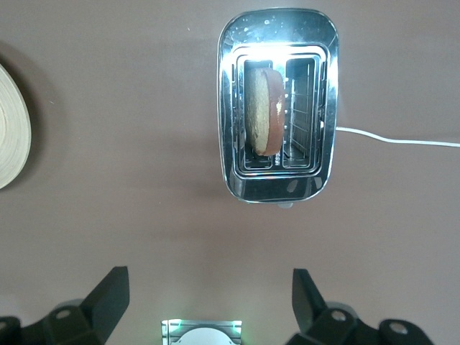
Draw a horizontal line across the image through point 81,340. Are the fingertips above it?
yes
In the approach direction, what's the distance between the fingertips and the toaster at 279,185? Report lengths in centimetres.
approximately 22.3 cm
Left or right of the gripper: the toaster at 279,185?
right
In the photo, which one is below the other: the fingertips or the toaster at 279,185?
the fingertips
